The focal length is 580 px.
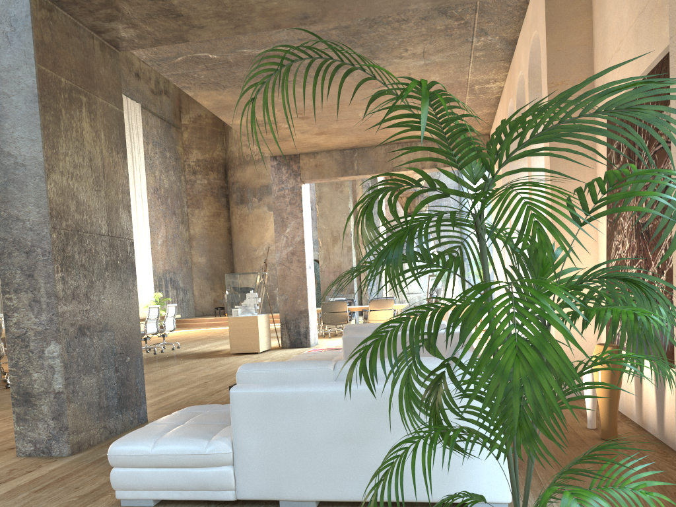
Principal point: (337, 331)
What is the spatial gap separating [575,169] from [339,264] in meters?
13.6

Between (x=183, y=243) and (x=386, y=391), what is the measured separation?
80.3 ft

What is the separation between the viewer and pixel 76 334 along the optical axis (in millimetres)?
4311

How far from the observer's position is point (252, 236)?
1016 inches

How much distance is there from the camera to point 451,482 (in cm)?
274

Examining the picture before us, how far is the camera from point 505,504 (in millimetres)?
2716

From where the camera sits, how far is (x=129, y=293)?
5047 mm

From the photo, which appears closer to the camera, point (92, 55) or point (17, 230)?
point (17, 230)

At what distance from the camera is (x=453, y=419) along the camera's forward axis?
271 cm

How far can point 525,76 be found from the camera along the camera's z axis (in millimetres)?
6219

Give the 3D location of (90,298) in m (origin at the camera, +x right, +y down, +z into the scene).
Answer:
(-1.92, -0.26, 4.49)

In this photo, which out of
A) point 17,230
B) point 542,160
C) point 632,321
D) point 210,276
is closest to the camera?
point 632,321

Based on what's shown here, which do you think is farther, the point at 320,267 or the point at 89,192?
the point at 320,267

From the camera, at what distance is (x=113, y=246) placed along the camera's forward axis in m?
4.84

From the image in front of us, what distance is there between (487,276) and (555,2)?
4.40 meters

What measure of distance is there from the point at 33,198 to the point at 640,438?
4456 millimetres

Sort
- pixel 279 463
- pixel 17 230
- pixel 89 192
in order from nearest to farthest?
pixel 279 463 → pixel 17 230 → pixel 89 192

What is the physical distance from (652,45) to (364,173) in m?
7.89

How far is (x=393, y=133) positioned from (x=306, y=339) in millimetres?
4269

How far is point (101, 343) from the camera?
461 centimetres

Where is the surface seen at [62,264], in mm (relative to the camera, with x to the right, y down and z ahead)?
(-1985, -487, 4179)

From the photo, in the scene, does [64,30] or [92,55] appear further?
[92,55]

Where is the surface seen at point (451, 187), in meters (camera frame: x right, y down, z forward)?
(3.36, -4.30, 17.22)
